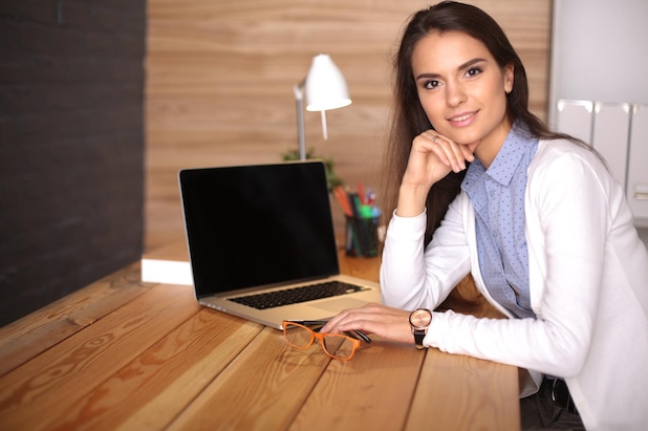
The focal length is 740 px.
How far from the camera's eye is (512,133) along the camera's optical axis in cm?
135

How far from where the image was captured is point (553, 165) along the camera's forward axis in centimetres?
118

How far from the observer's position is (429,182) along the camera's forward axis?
4.67 ft

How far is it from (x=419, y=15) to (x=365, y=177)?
1.06 metres

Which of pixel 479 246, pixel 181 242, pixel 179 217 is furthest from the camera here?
pixel 179 217

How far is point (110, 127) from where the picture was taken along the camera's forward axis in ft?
7.95

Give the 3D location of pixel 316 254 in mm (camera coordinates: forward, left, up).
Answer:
(1658, 18, -87)

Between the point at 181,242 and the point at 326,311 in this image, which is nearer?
the point at 326,311

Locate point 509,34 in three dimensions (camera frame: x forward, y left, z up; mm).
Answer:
(2216, -557, 546)

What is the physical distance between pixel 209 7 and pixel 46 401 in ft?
5.61

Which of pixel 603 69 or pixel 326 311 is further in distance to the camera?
pixel 603 69

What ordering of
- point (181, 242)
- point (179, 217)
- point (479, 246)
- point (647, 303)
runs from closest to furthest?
point (647, 303)
point (479, 246)
point (181, 242)
point (179, 217)

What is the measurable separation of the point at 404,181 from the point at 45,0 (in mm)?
1273

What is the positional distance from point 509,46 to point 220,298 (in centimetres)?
74

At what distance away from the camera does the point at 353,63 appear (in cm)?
233

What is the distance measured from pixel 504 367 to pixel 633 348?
0.85 ft

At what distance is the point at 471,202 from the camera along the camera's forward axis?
1457mm

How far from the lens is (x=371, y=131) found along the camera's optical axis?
236cm

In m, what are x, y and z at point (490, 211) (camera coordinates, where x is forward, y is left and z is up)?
(1.39, -0.31, 0.01)

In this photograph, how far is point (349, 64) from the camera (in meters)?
2.33

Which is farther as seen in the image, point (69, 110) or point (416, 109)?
point (69, 110)

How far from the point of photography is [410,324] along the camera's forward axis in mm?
1163

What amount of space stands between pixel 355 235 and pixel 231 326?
0.70 meters
